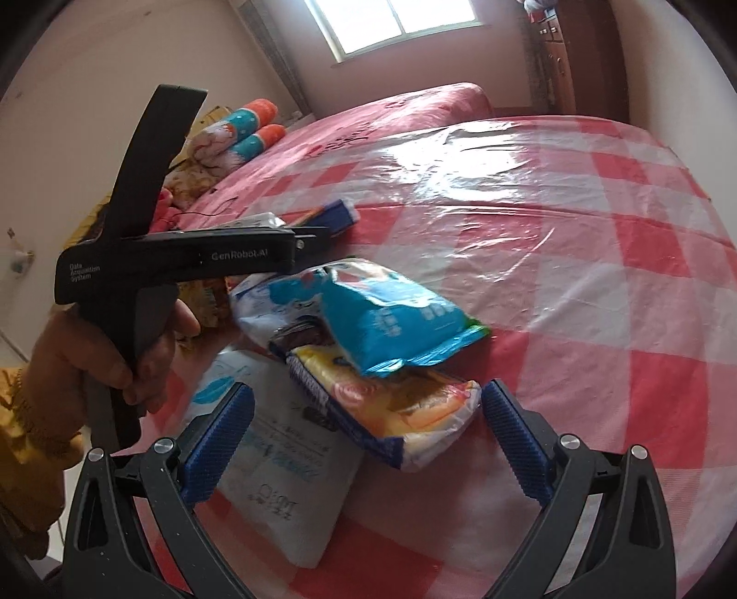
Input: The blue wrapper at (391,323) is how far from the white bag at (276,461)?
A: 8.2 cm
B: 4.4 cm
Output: A
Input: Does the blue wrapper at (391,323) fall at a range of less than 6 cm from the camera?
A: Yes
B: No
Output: B
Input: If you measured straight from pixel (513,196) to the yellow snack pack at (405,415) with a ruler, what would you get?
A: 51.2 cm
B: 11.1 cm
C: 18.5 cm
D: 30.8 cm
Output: C
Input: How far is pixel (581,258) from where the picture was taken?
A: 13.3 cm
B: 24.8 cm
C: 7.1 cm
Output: A
